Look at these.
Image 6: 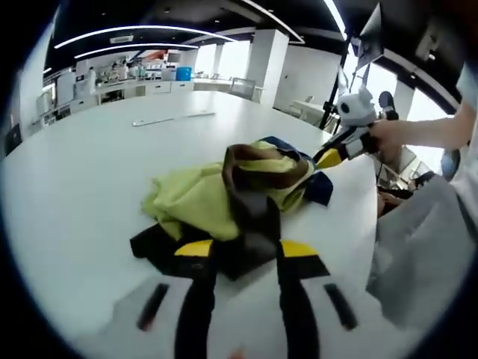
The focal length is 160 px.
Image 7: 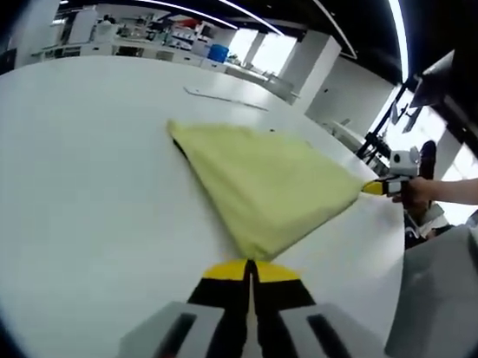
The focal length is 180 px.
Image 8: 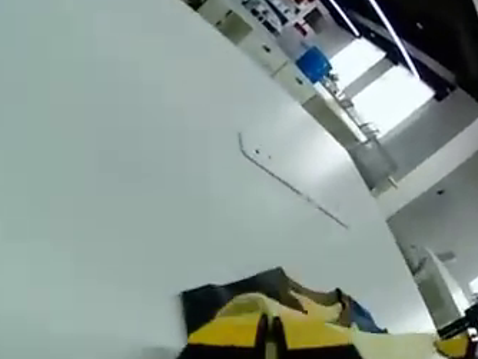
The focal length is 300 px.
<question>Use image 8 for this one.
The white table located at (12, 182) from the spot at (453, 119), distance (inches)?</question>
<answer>192.9</answer>
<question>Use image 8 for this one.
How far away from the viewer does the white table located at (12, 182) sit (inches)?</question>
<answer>5.6</answer>
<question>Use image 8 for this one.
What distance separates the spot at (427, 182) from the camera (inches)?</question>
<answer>161.1</answer>
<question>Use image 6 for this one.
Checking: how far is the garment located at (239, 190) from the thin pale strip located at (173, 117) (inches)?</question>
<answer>16.7</answer>
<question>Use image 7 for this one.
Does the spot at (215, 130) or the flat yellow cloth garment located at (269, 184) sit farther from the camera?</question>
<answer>spot at (215, 130)</answer>
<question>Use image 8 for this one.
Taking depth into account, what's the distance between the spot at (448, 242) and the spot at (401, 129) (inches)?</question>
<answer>80.2</answer>
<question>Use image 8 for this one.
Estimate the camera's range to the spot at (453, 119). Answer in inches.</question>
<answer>143.0</answer>
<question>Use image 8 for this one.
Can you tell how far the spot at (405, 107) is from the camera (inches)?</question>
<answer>195.7</answer>
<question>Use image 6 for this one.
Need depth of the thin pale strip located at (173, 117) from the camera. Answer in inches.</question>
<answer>17.1</answer>
